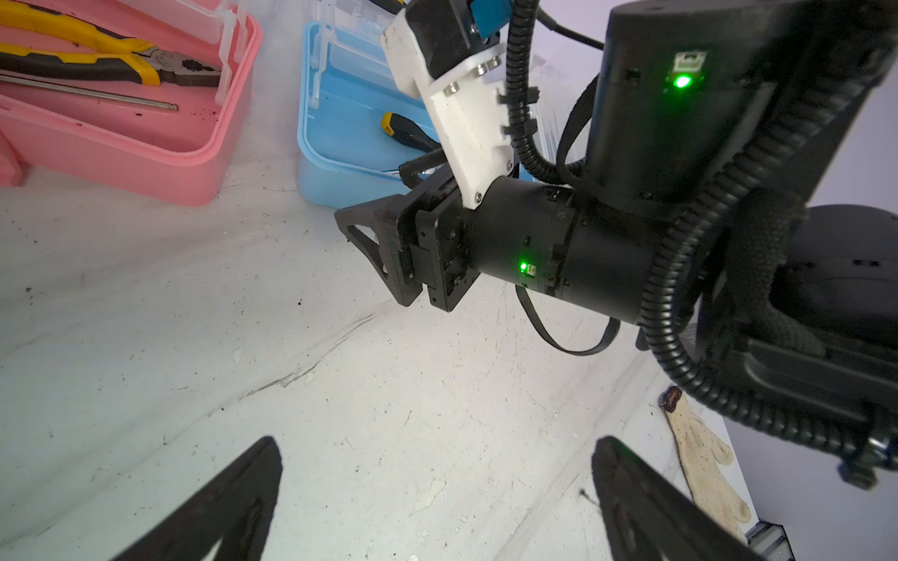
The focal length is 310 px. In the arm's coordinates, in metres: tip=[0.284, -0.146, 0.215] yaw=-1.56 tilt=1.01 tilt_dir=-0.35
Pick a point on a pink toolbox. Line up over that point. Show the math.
Pink toolbox: at (148, 150)
Going straight down, the gripper lands at: (318, 444)
Error right in the image ≈ -0.140 m
Error up in the image ≈ 0.155 m
Image right, in the arm's axes = (cos(yaw), sin(yaw)) = (cos(-1.56), sin(-1.56)) = (0.011, -1.000)
Image up, in the arm's axes = (-sin(yaw), cos(yaw)) = (1.000, 0.011)
Move = error right × image right + error up × image up = -0.140 × (0.011, -1.000) + 0.155 × (1.000, 0.011) = (0.153, 0.142) m
Goal = tip + move = (0.284, -0.146) + (0.153, 0.142) = (0.437, -0.004) m
Distance to move = √(0.153² + 0.142²) = 0.209 m
Lined up before the move (within 0.02 m)? 0.209 ≥ 0.02, so no
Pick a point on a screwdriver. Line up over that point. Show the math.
Screwdriver: at (400, 127)
Going straight down, the gripper lands at: (318, 444)
Error right in the image ≈ 0.036 m
Error up in the image ≈ 0.319 m
Image right, in the arm's axes = (cos(yaw), sin(yaw)) = (cos(-1.56), sin(-1.56)) = (0.011, -1.000)
Image up, in the arm's axes = (-sin(yaw), cos(yaw)) = (1.000, 0.011)
Move = error right × image right + error up × image up = 0.036 × (0.011, -1.000) + 0.319 × (1.000, 0.011) = (0.319, -0.032) m
Goal = tip + move = (0.284, -0.146) + (0.319, -0.032) = (0.603, -0.178) m
Distance to move = √(0.319² + (-0.032)²) = 0.321 m
Lined up before the move (within 0.02 m)? 0.321 ≥ 0.02, so no
